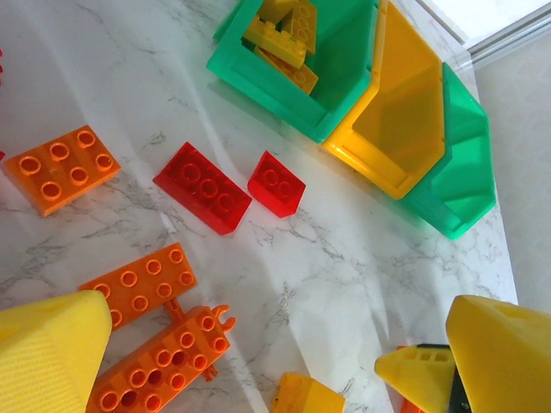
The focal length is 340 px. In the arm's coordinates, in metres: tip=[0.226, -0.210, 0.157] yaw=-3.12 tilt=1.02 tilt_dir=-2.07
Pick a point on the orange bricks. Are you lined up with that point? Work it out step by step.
Orange bricks: at (139, 285)
Spot straight below the gripper: (132, 309)
Offset right in the picture: about 0.002 m
Offset up in the picture: about 0.014 m
Picture right, in the arm's axes = (cos(yaw), sin(yaw)) = (cos(-3.12), sin(-3.12)) = (-1.000, -0.022)
Picture up, in the arm's axes = (-sin(yaw), cos(yaw)) = (0.022, -1.000)
Move = offset right * picture right + offset up * picture up = 0.002 * (-1.000, -0.022) + 0.014 * (0.022, -1.000) = (-0.002, -0.014) m
Target = tip + move = (0.226, -0.210) + (-0.002, -0.014) = (0.224, -0.224) m
Distance to move = sqrt((-0.002)^2 + (-0.014)^2) = 0.014 m
Lined up (within 0.02 m)? 0.014 < 0.02, so yes
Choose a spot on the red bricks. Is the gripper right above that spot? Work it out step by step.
Red bricks: at (202, 186)
Spot straight below the gripper: (132, 309)
Offset right in the picture: about 0.034 m
Offset up in the picture: about 0.082 m
Picture right, in the arm's axes = (cos(yaw), sin(yaw)) = (cos(-3.12), sin(-3.12)) = (-1.000, -0.022)
Picture up, in the arm's axes = (-sin(yaw), cos(yaw)) = (0.022, -1.000)
Move = offset right * picture right + offset up * picture up = 0.034 * (-1.000, -0.022) + 0.082 * (0.022, -1.000) = (-0.032, -0.083) m
Target = tip + move = (0.226, -0.210) + (-0.032, -0.083) = (0.194, -0.293) m
Distance to move = sqrt((-0.032)^2 + (-0.083)^2) = 0.089 m
Lined up (within 0.02 m)? 0.089 >= 0.02, so no
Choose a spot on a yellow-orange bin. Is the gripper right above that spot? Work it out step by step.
Yellow-orange bin: at (405, 113)
Spot straight below the gripper: (132, 309)
Offset right in the picture: about 0.278 m
Offset up in the picture: about 0.233 m
Picture right, in the arm's axes = (cos(yaw), sin(yaw)) = (cos(-3.12), sin(-3.12)) = (-1.000, -0.022)
Picture up, in the arm's axes = (-sin(yaw), cos(yaw)) = (0.022, -1.000)
Move = offset right * picture right + offset up * picture up = 0.278 * (-1.000, -0.022) + 0.233 * (0.022, -1.000) = (-0.273, -0.239) m
Target = tip + move = (0.226, -0.210) + (-0.273, -0.239) = (-0.047, -0.449) m
Distance to move = sqrt((-0.273)^2 + (-0.239)^2) = 0.363 m
Lined up (within 0.02 m)? 0.363 >= 0.02, so no
